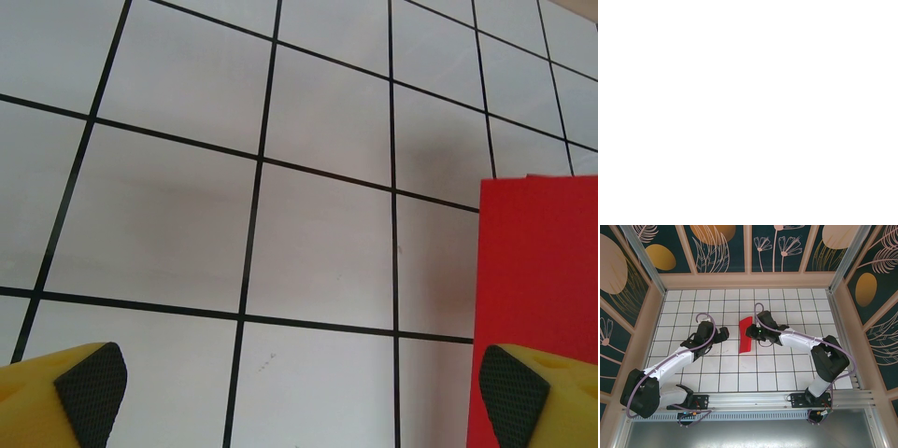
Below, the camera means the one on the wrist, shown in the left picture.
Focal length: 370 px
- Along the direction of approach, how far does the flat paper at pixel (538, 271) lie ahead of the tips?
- 79 mm
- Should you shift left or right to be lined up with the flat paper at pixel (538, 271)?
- right
